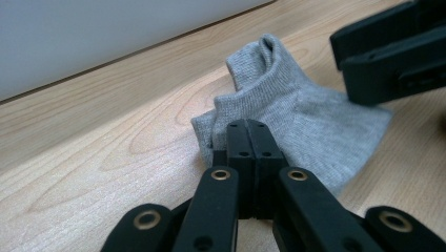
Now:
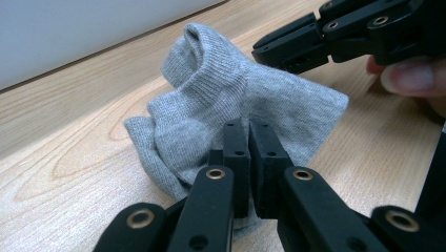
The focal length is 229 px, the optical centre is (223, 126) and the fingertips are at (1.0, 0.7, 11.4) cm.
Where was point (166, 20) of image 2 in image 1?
[218, 17]
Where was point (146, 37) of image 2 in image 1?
[201, 31]
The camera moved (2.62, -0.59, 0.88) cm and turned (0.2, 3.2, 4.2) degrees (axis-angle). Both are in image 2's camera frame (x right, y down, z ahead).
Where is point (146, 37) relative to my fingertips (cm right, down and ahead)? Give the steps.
Same point in image 1: (201, 31)
Lens distortion: small
Without the rotation = (201, 31) rotated by (-0.2, -3.2, -4.2) degrees = (181, 34)
Parallax in x = 181 - 146 = 35 px
Pixels from centre = 181 - 223 = -42 px
Depth = (focal length * move right - pixels from centre * move ahead) / parallax = (229 * 2.62 - (-42) * 0.88) / 35 = (599.98 - (-36.96)) / 35 = 636.94 / 35 = 18.2 cm
Right of the camera = (x - centre x) * depth / focal length = (146 - 223) * 18.2 / 229 = -6.1 cm
Down from the camera = (y - centre y) * depth / focal length = (37 - 126) * 18.2 / 229 = -7.1 cm
Offset = (right, down, depth) - fingertips = (-6.1, -7.1, 18.2) - (1.0, 0.7, 11.4) = (-7.1, -7.8, 6.8) cm
Would closing now pinch that exact spot? no
